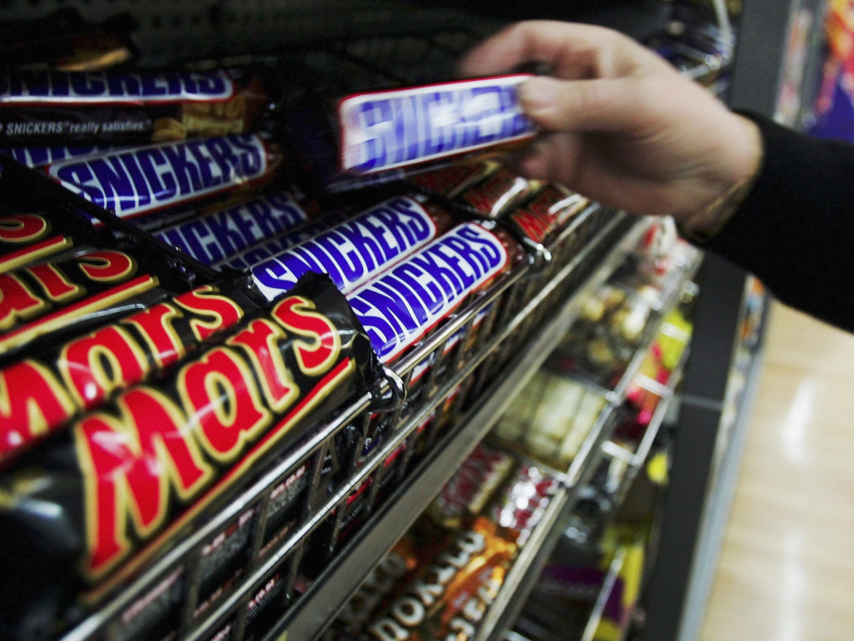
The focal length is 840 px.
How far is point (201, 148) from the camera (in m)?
0.47
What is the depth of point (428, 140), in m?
0.41
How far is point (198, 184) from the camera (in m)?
0.46
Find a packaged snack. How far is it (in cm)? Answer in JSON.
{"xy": [407, 130], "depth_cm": 40.2}
